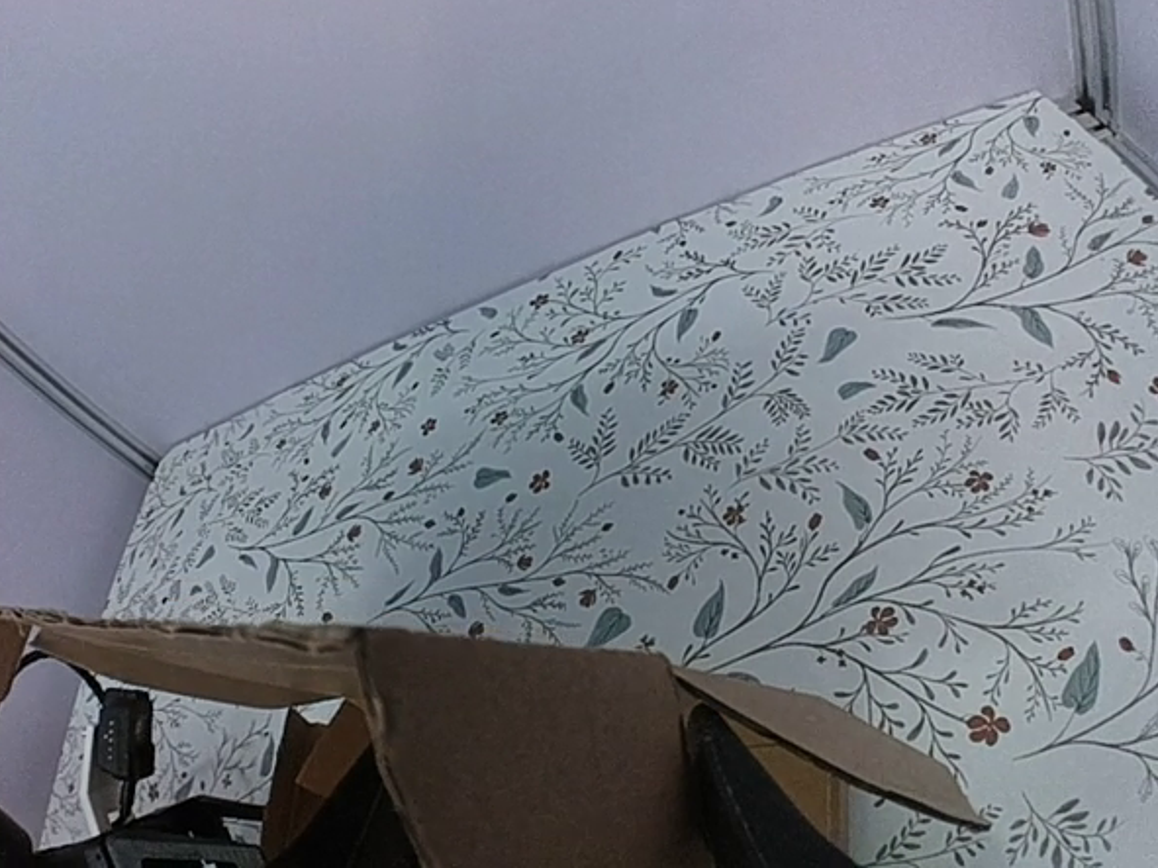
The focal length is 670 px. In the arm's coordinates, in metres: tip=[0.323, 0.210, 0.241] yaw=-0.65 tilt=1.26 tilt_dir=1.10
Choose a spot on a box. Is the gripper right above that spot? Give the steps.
Box: at (524, 755)
Spot straight below the gripper: (808, 829)
Offset right in the image ≈ 0.015 m, ignoring height (the point only appears left of the landing spot because of the viewpoint)
Offset up in the image ≈ -0.011 m, ignoring height (the point only appears above the landing spot because of the viewpoint)
Image right, in the arm's axes = (cos(yaw), sin(yaw)) = (cos(-0.65), sin(-0.65)) = (0.796, -0.605)
Image up, in the arm's axes = (-sin(yaw), cos(yaw)) = (0.605, 0.796)
Move = offset right × image right + offset up × image up = 0.015 × (0.796, -0.605) + (-0.011) × (0.605, 0.796) = (0.005, -0.018) m
Target = tip + move = (0.323, 0.210) + (0.005, -0.018) = (0.328, 0.192) m
Length of the move = √(0.005² + (-0.018)²) = 0.019 m
Lined up (within 0.02 m)? 0.019 < 0.02, so yes
